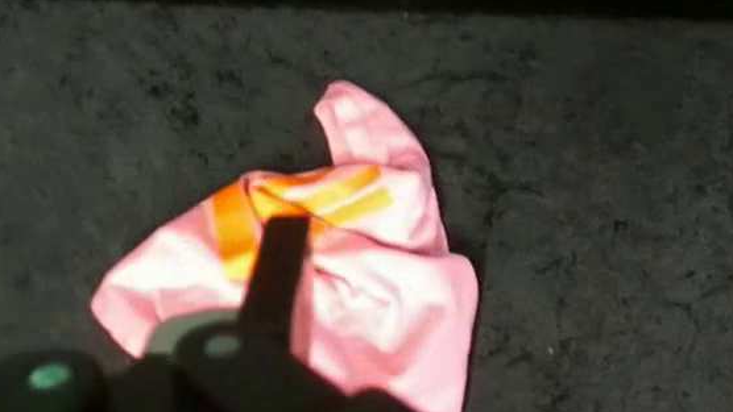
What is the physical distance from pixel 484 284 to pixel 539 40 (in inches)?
5.69

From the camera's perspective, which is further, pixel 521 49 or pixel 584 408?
pixel 584 408

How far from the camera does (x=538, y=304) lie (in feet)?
1.828

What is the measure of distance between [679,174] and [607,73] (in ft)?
0.230

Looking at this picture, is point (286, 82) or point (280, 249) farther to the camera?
point (286, 82)

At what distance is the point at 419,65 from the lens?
1.692 feet

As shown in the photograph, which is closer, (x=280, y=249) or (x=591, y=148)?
(x=280, y=249)

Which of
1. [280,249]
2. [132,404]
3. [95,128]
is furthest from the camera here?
[95,128]

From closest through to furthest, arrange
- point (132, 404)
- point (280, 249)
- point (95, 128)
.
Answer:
point (132, 404) < point (280, 249) < point (95, 128)

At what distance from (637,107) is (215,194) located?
232 mm

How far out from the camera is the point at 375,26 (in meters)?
0.510

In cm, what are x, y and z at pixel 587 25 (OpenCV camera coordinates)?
(11.6, -9.5, 50.0)

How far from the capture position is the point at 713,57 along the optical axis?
50.0 cm

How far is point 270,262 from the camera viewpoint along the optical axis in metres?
0.141

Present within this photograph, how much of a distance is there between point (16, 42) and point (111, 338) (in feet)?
0.597

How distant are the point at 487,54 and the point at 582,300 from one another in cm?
15.3

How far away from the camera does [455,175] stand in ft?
1.757

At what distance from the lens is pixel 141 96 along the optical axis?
0.536m

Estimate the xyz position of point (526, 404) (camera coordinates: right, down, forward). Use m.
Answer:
(0.094, 0.116, 0.578)

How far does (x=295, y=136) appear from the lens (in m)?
0.536

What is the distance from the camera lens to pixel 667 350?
560 mm

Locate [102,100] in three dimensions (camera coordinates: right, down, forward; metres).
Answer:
(-0.147, -0.059, 0.539)

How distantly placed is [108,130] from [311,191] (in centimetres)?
12.9
